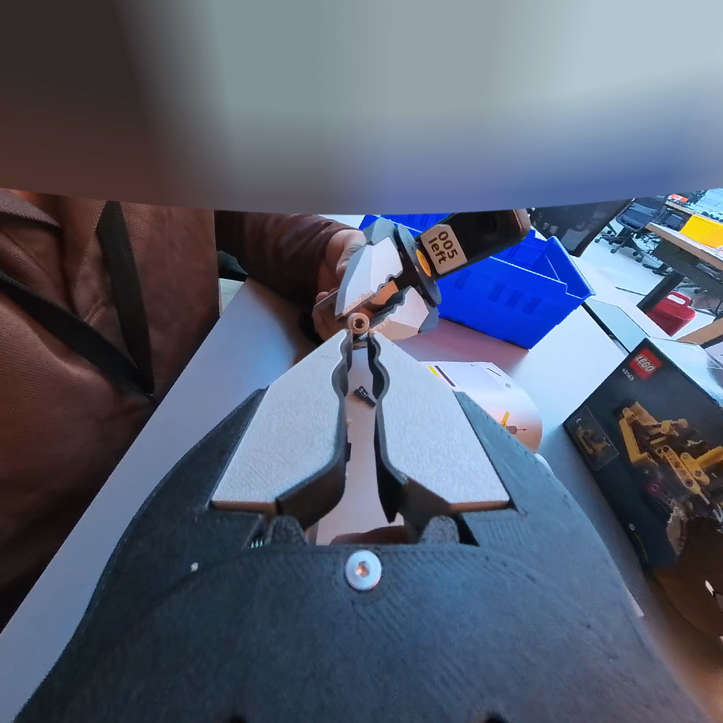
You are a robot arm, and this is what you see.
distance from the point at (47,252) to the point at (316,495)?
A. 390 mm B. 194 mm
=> B.
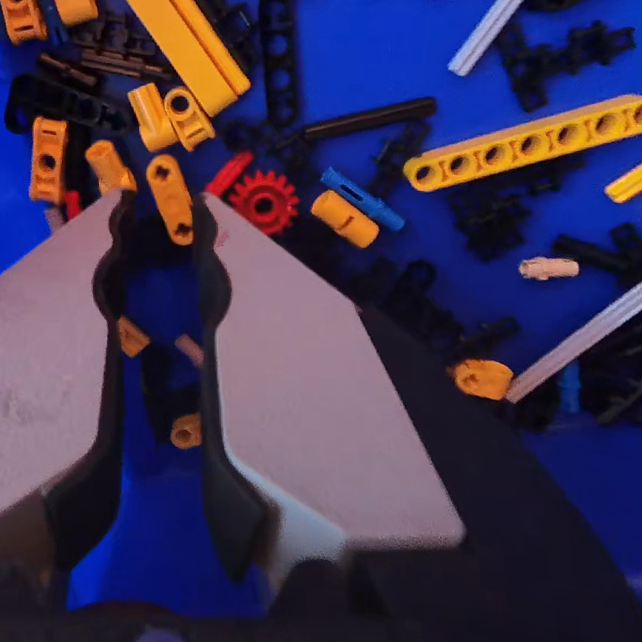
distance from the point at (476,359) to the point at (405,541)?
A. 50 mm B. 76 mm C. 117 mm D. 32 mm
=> C.
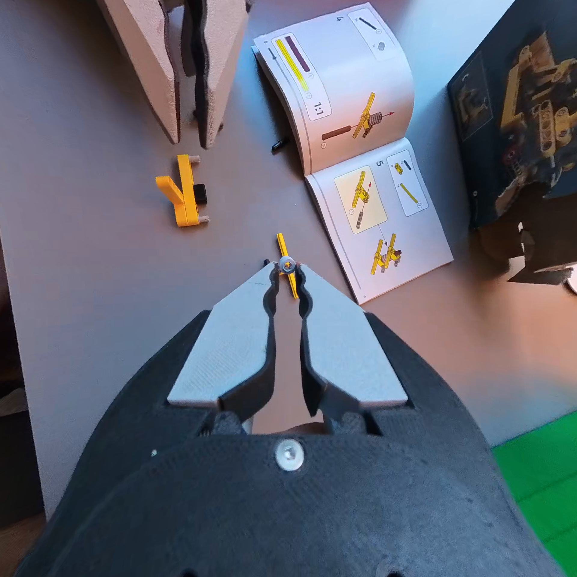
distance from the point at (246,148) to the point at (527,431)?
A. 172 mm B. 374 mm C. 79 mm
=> B.
